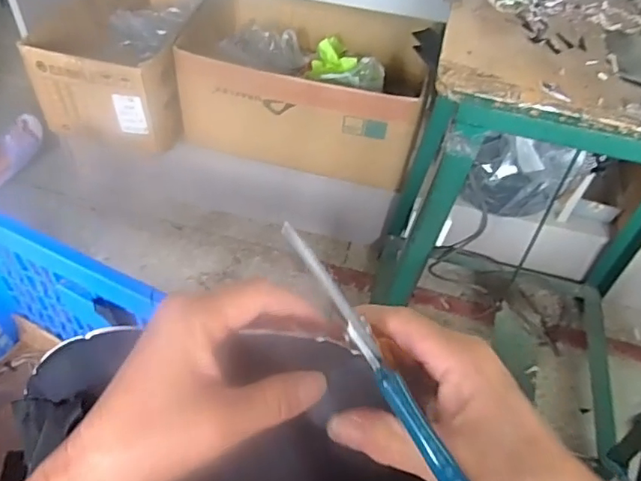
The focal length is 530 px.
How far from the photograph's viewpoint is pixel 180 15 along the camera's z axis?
125.9 centimetres

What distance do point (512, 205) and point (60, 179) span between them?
1.177 meters

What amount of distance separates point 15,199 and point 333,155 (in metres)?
0.922

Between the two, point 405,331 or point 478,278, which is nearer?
point 405,331

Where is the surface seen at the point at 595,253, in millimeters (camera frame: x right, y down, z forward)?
(623, 23, 1233)

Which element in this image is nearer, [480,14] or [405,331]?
[405,331]

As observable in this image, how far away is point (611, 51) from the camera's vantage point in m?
0.608

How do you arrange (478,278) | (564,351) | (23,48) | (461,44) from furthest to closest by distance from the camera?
1. (478,278)
2. (564,351)
3. (23,48)
4. (461,44)

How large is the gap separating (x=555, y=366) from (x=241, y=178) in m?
0.836

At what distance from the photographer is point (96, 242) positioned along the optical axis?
144.4 cm

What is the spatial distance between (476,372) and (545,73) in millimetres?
438

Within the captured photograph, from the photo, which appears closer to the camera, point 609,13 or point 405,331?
point 405,331

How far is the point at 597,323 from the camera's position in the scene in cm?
122.7

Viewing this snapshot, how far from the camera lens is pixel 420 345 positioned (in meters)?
0.257

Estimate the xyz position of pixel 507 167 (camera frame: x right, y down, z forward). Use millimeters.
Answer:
(372, -149, 1063)

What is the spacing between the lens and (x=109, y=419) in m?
0.227

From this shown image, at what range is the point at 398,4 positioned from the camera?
0.854m

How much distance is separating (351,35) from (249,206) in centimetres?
51.3

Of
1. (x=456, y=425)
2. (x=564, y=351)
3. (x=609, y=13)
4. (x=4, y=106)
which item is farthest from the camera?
(x=4, y=106)

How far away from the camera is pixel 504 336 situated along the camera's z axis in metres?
1.100

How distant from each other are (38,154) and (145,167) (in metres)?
0.349

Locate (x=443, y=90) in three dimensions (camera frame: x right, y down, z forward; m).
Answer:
(0.128, -0.159, 0.546)

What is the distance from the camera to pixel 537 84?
1.813 ft
